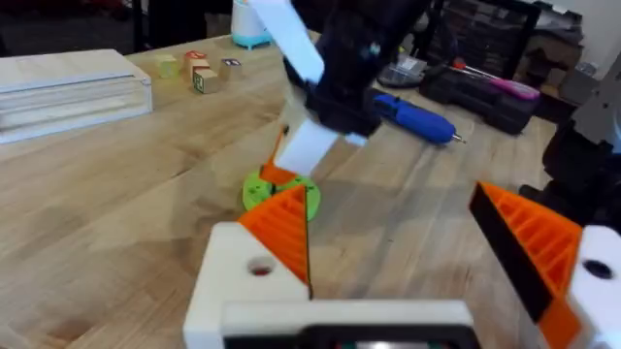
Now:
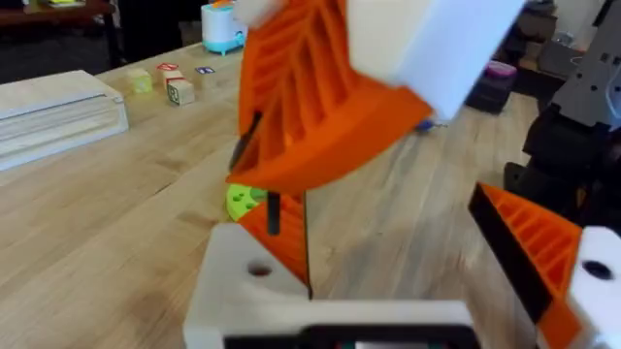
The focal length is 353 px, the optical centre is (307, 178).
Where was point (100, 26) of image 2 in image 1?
[127, 10]
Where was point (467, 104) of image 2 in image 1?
[486, 122]
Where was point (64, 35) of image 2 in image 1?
[92, 15]
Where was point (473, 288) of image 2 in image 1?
[479, 304]
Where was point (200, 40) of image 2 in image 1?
[228, 32]
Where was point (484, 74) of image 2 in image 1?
[506, 94]
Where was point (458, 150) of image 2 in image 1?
[474, 167]
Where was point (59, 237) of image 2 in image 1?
[78, 209]
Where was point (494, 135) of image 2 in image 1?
[512, 155]
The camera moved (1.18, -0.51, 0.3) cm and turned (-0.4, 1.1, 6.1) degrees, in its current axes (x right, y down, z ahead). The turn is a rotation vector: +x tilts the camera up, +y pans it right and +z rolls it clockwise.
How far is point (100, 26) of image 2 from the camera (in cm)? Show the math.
Same point in image 1: (127, 10)
Lens distortion: small
Without the rotation = (127, 10) rotated by (0.4, -1.1, -6.1) degrees = (101, 26)
Shift in x = 101 − 100 = 1 px, too small to triangulate
Depth by eye ≈ 338.9 cm
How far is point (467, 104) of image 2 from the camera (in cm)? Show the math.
Same point in image 1: (486, 122)
Lens distortion: small
Without the rotation = (486, 122) rotated by (0.4, -1.1, -6.1) degrees = (471, 102)
Shift in x = 471 − 467 = 4 px, too small to triangulate
Depth by eye ≈ 73.6 cm
